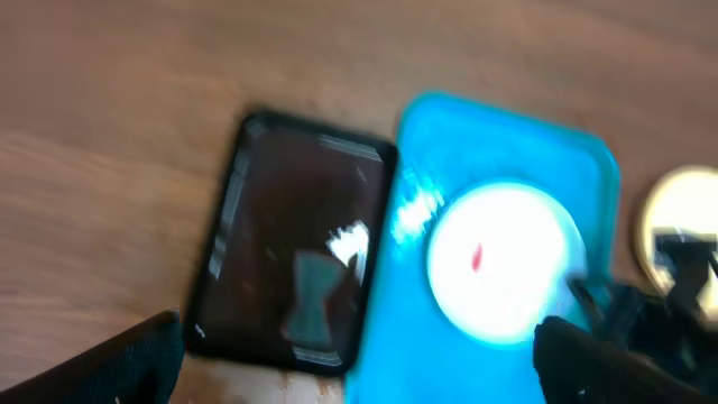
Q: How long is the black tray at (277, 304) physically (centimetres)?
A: 28.5 cm
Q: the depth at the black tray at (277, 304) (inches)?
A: 16.2 in
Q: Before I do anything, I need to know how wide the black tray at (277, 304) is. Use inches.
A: 7.5 in
